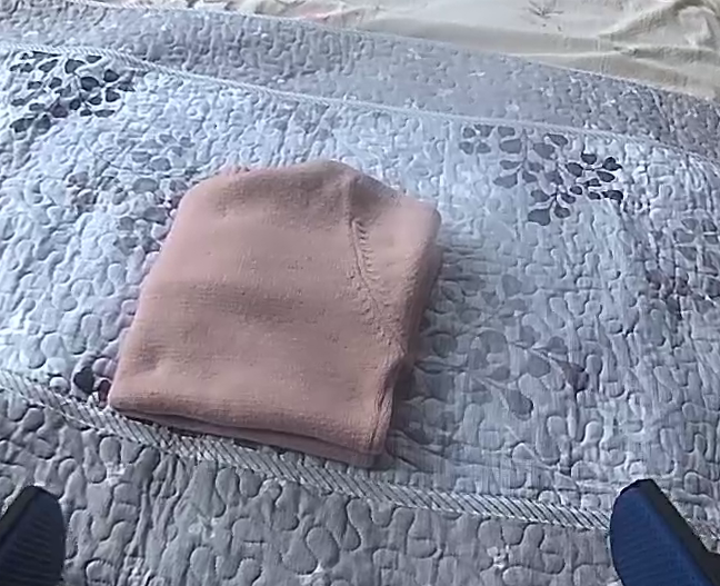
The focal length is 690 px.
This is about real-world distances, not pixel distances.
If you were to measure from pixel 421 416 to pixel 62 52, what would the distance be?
67.3 cm

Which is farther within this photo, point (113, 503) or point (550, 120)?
point (550, 120)

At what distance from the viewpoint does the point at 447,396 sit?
1.822 feet

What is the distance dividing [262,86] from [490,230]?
0.364m

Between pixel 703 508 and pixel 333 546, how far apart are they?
307mm

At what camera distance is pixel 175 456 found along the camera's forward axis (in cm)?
51.1

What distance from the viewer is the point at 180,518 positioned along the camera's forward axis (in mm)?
480

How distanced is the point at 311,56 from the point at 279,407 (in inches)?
22.47

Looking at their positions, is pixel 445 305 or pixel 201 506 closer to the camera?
pixel 201 506

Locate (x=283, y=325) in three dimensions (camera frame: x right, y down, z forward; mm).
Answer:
(-59, 25, 532)

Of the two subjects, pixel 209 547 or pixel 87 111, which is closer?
pixel 209 547

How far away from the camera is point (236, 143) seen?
0.760 m

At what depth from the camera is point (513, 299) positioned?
2.038ft

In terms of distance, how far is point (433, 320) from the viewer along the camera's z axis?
0.602 metres

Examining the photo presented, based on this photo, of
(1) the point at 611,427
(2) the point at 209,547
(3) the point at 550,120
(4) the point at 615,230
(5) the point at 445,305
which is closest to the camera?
(2) the point at 209,547

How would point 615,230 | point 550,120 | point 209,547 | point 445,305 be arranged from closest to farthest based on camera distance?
point 209,547 < point 445,305 < point 615,230 < point 550,120

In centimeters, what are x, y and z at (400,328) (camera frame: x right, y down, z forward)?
(3.2, 2.8, 54.7)

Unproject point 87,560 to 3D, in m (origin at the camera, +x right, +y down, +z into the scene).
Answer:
(-0.199, 0.198, 0.447)

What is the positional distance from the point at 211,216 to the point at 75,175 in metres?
0.211

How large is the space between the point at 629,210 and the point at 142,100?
0.588m

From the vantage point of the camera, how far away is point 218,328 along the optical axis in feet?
1.724

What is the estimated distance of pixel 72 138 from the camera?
0.724 m

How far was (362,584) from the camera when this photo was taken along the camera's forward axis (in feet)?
1.519
